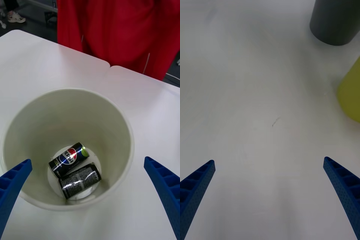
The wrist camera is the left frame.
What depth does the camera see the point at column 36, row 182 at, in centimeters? Looks like 29.9 cm.
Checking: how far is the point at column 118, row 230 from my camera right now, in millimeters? 352 mm, roughly.
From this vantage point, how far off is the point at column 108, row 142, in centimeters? About 34.2 cm.
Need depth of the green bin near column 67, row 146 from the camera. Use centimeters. The camera is 44.6 cm from the green bin near column 67, row 146.
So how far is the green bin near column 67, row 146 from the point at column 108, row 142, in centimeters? Somewhere around 15.5 cm.
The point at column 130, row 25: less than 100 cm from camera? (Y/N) Y
